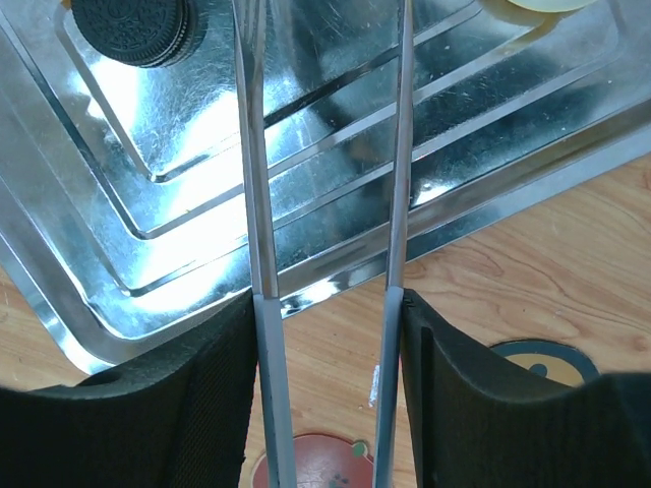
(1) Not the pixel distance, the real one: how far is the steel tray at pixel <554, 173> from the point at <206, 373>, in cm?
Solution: approximately 17.1 cm
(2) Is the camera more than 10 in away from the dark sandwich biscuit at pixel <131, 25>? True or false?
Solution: false
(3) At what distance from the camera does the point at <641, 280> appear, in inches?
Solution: approximately 8.0 in
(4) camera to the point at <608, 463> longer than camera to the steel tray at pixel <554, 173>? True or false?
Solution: false
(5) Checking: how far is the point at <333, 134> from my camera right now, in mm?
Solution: approximately 201 mm
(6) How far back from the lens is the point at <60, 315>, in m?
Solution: approximately 0.233 m
